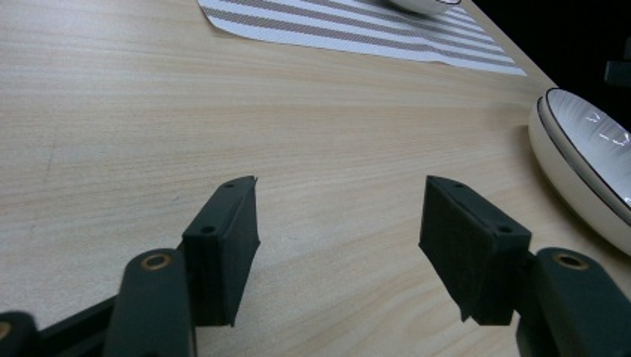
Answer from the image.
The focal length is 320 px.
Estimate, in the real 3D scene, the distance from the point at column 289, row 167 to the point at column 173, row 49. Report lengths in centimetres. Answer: Roughly 8.5cm.
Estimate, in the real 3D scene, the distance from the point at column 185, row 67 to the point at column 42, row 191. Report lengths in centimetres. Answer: Roughly 8.6cm.
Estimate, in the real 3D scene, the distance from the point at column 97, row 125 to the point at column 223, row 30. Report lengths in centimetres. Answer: Roughly 10.1cm.
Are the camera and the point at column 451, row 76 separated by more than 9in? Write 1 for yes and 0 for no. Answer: 1
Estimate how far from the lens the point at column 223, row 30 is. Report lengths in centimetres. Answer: It's roughly 19.2cm from the lens.
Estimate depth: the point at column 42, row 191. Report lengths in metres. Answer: It's roughly 0.102m from the lens.
